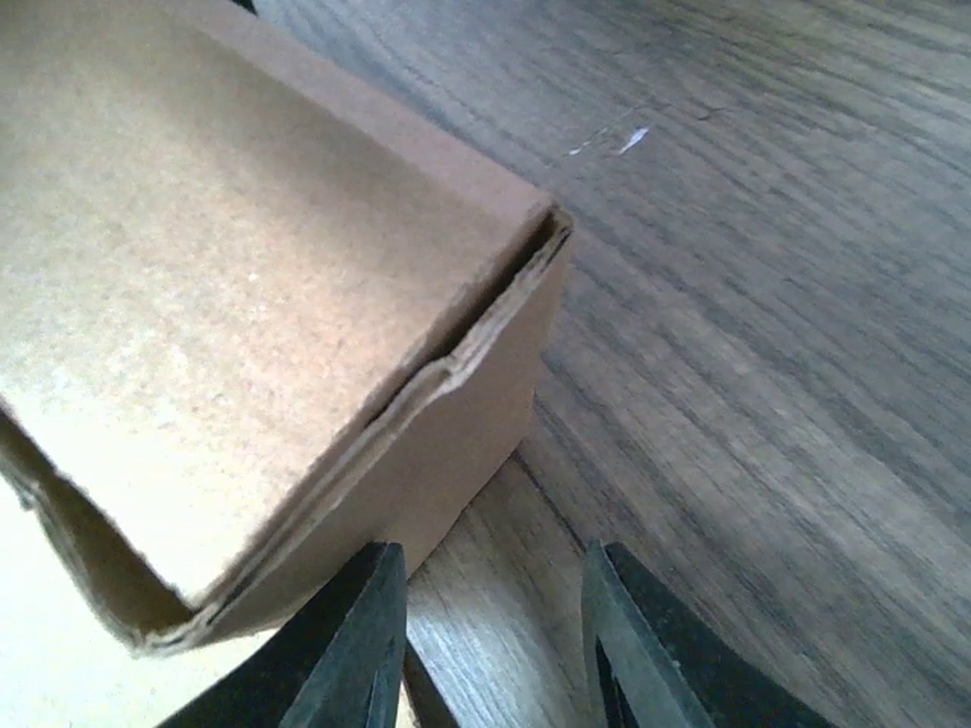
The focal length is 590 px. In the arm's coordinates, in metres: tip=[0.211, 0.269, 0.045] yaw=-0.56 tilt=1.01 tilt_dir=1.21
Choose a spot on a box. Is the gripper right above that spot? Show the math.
Box: at (278, 296)
Where the gripper would land: (492, 577)
Gap right in the image ~ -0.004 m
Gap up in the image ~ 0.016 m
Image right, in the arm's axes = (cos(yaw), sin(yaw)) = (cos(-0.56), sin(-0.56)) = (0.847, -0.531)
Image up, in the arm's axes = (-sin(yaw), cos(yaw)) = (0.531, 0.847)
Move = gap right * image right + gap up * image up = -0.004 * (0.847, -0.531) + 0.016 * (0.531, 0.847) = (0.005, 0.016) m
Target = tip + move = (0.211, 0.269) + (0.005, 0.016) = (0.216, 0.285) m
Distance to move = sqrt(0.005**2 + 0.016**2) = 0.017 m
Lined up (within 0.02 m)? 0.017 < 0.02, so yes
